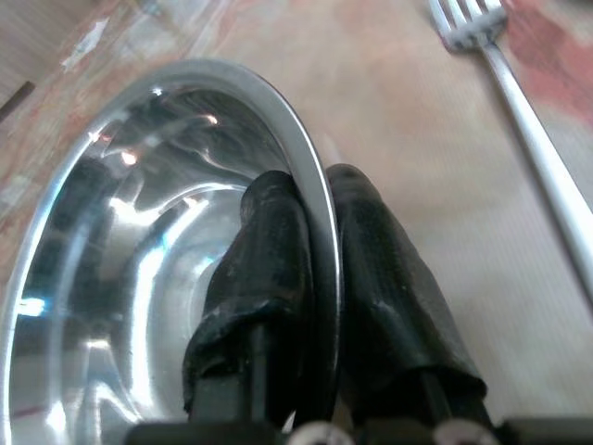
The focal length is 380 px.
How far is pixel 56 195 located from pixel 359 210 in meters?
0.13

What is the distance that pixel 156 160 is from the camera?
15.1cm

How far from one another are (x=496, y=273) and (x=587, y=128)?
0.148ft

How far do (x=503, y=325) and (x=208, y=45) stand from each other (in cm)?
27.2

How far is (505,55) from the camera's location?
0.399 ft

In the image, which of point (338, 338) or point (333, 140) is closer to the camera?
point (338, 338)

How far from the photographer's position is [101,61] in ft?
1.62

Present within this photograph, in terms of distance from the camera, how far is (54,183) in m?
0.15

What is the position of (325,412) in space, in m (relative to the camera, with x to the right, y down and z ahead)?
(0.005, 0.032, 0.061)

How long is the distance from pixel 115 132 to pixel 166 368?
3.67 inches

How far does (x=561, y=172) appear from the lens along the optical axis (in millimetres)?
94

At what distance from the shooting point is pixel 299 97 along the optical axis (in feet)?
0.56

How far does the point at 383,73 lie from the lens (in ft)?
0.49

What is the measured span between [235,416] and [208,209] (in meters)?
0.11

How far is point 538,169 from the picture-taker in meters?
0.10

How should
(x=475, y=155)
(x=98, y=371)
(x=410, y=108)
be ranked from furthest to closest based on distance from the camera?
(x=98, y=371) → (x=410, y=108) → (x=475, y=155)

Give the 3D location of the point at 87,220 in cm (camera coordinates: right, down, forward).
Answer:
(-8.8, 0.2, 15.9)

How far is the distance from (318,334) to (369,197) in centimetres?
3.4

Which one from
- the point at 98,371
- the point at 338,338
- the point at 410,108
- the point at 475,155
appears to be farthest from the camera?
the point at 98,371

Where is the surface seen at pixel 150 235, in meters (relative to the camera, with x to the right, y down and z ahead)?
(-0.063, 0.008, 0.164)

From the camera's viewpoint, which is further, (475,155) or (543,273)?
(475,155)

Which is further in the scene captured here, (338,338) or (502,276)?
(502,276)

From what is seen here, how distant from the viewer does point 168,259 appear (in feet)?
0.53
